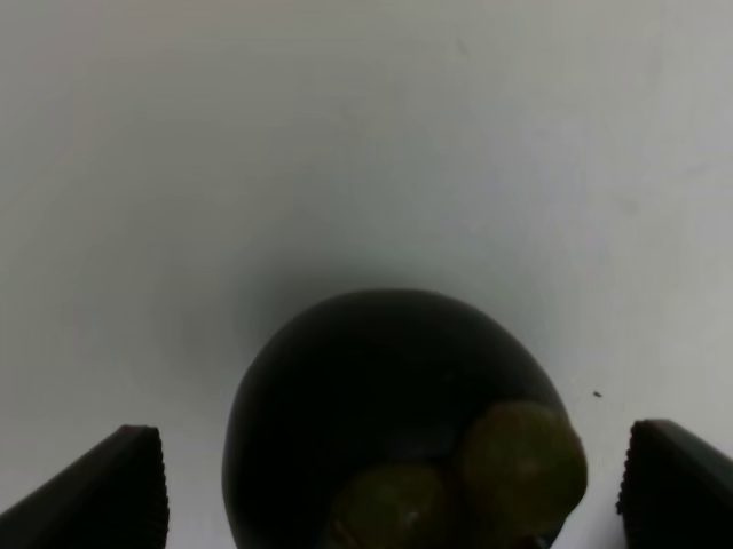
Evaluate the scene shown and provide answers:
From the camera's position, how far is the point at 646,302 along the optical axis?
0.495ft

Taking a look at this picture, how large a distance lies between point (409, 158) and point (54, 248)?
2.96 inches

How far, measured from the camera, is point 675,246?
0.482 feet

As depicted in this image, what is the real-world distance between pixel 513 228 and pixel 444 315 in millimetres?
32

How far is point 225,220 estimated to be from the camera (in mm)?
144

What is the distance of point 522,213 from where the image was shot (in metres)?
0.14

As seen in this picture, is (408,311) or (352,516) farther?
(408,311)

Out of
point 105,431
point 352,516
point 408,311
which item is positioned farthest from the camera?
point 105,431

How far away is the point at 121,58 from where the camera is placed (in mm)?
138

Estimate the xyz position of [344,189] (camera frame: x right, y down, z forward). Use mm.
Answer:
(-4, -17, 143)

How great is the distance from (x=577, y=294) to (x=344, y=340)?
60 mm

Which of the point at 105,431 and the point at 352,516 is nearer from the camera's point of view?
the point at 352,516

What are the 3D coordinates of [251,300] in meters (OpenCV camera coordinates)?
(-0.024, 0.006, 0.147)

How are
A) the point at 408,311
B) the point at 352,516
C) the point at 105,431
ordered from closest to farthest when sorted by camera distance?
the point at 352,516, the point at 408,311, the point at 105,431

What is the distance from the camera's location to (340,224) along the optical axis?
0.14m

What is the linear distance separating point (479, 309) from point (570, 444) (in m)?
0.05

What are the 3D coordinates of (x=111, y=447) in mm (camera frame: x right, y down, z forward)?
(-37, 26, 103)

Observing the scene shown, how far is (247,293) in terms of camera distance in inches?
5.77

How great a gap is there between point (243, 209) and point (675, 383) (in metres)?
0.10

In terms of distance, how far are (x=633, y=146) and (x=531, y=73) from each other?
2.6 centimetres

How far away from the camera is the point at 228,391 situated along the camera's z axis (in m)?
0.15

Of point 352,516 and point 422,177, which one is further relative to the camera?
point 422,177

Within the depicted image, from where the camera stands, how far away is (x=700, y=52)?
140 millimetres
